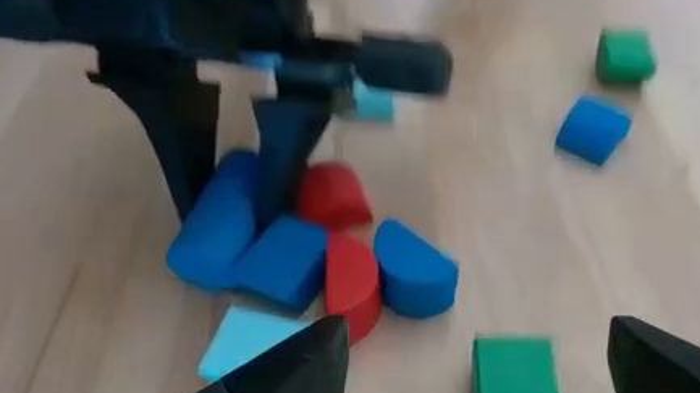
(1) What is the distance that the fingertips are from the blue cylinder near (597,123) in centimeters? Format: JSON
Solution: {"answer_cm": 20.9}
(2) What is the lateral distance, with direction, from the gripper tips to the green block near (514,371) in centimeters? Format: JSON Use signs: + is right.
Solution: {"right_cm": 2.1}
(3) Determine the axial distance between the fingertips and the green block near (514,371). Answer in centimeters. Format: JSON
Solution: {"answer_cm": 6.8}
